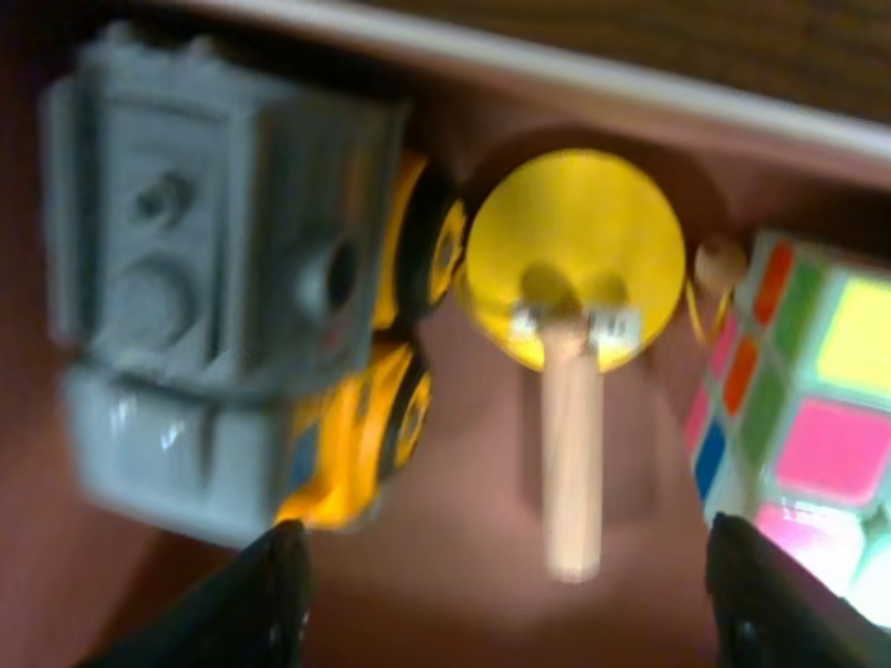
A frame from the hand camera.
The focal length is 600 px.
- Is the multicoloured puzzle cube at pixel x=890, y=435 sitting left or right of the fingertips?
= right
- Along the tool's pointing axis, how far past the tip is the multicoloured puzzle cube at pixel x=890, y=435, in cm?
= 0.7
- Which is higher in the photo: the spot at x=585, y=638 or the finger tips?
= the finger tips
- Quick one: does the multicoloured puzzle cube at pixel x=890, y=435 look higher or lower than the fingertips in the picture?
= higher
